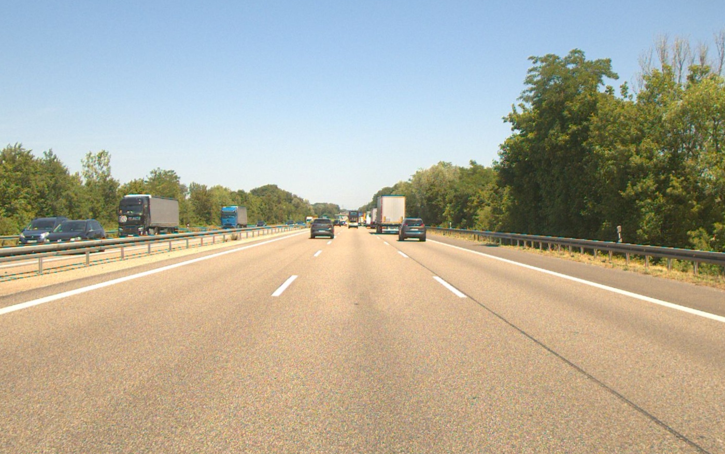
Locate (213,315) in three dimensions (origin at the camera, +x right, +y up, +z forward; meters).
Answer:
(-2.33, -1.32, 13.15)

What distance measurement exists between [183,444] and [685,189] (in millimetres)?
37272

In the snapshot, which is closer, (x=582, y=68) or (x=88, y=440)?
(x=88, y=440)

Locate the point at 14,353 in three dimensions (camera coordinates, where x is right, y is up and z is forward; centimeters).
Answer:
(-390, -135, 946)

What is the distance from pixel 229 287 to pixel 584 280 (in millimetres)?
9010

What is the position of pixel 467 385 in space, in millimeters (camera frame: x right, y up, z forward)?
(969, -1394, 7764)

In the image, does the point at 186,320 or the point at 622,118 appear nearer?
the point at 186,320

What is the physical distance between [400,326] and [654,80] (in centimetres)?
3485

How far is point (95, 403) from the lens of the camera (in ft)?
22.8

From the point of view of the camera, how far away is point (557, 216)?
166 feet

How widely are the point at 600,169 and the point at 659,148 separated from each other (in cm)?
342

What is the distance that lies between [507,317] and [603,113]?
97.2 ft

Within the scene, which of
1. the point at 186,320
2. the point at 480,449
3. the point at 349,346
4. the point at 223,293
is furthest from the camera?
the point at 223,293

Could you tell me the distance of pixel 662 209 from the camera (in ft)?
128

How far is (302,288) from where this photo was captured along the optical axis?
18.1 meters

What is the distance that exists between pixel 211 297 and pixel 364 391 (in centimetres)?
918

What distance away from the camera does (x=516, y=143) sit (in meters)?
60.1

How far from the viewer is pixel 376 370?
8.53 m

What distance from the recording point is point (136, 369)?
8.47 metres

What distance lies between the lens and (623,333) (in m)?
11.4

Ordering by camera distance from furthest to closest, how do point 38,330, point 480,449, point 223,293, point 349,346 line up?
point 223,293, point 38,330, point 349,346, point 480,449

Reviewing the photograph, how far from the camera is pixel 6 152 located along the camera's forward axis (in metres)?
78.8

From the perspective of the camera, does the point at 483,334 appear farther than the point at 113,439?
Yes
